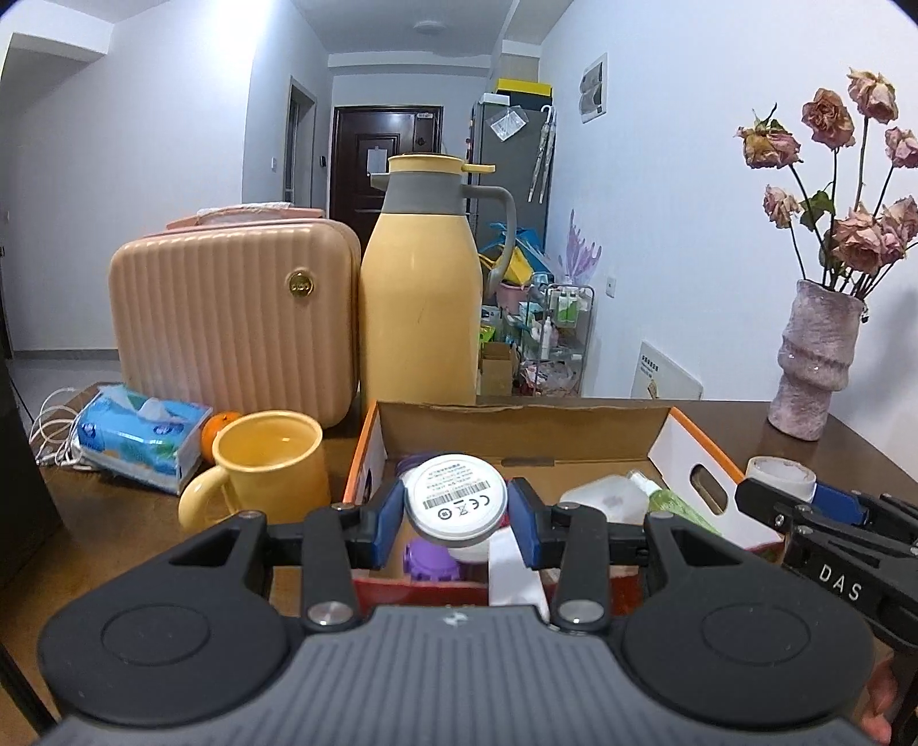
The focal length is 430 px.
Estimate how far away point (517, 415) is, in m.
0.43
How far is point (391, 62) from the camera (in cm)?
348.3
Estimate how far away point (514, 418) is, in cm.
43.3
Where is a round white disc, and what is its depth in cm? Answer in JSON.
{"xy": [456, 502], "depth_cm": 13.8}
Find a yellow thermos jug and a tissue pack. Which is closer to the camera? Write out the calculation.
Yellow thermos jug: at (422, 299), depth ~ 42.6 cm
Tissue pack: at (144, 436), depth ~ 32.7 cm
Depths: 32.7 < 42.6
Answer: tissue pack
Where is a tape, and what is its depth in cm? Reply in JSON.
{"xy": [781, 472], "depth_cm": 17.3}
